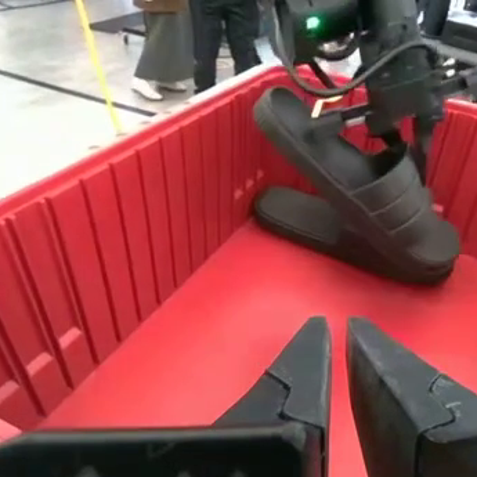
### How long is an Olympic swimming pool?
50 metres

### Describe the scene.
A robot gripper at the far side is holding a dark slide sandal inside a large plastic bin, with another sandal lying beneath it. The jaws of a second gripper show in the foreground. People are standing on the floor in the background.

### I want to know the distance between the gripper fingertips and the slide at (x=356, y=194).
32.1 centimetres

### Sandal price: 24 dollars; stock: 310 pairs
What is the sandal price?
The sandal price is 24 dollars.

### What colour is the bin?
The bin is red.

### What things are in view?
Slide sandals, a bin, robot grippers, people's legs

